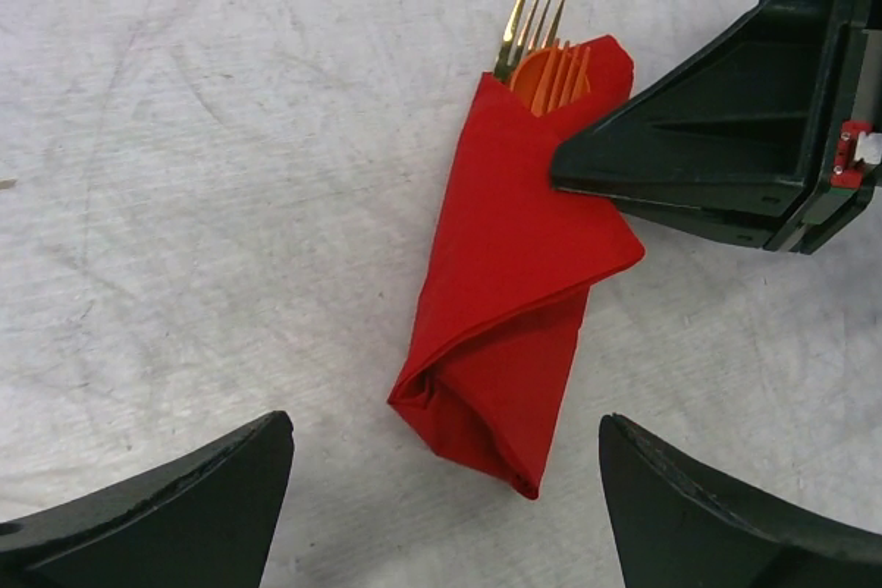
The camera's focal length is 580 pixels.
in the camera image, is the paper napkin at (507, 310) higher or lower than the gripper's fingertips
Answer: higher
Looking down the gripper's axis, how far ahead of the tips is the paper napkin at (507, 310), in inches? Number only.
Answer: 2
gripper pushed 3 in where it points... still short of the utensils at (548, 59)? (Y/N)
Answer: Y
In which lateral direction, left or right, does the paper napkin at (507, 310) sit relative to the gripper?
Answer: right
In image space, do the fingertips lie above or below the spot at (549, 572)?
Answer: above
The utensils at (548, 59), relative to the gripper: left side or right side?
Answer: right
